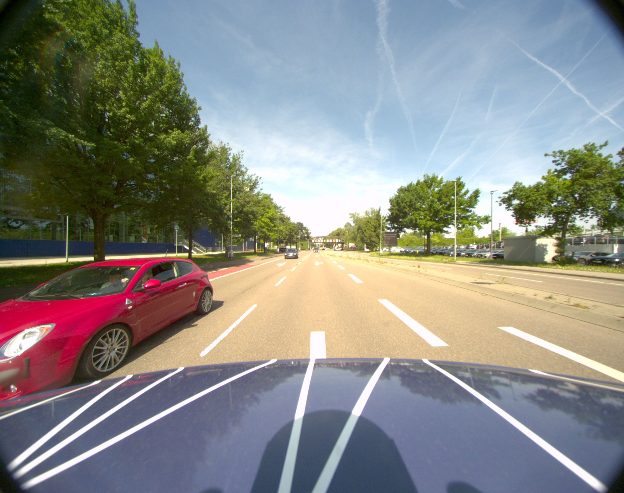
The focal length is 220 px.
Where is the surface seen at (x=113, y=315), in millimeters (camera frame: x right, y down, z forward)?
(-2690, 900, 2952)

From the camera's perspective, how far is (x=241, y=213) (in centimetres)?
3331

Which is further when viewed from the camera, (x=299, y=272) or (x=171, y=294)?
(x=299, y=272)

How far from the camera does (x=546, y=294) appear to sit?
23.6 feet

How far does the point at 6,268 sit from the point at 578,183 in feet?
124

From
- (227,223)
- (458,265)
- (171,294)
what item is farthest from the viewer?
(227,223)

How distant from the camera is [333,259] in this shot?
27.3 m

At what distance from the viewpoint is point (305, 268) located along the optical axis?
18.0 meters

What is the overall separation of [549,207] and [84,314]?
25.2 metres

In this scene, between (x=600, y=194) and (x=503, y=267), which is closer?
(x=600, y=194)

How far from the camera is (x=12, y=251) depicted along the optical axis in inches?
790

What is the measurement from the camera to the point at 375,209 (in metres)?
76.2

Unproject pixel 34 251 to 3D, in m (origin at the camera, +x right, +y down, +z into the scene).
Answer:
(-27.56, 0.25, 21.69)

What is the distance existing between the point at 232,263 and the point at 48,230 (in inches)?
1271

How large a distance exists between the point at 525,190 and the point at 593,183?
3180 mm

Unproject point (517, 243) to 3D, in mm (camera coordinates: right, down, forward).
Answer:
(21605, -591, 23118)

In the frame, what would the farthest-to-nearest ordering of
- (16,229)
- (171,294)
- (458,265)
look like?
(16,229)
(458,265)
(171,294)

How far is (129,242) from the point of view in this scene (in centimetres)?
3271

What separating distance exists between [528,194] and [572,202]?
7.64ft

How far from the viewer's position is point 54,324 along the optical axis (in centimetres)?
257

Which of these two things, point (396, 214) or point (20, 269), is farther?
point (396, 214)

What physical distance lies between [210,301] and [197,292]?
66 centimetres

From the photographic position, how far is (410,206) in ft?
116
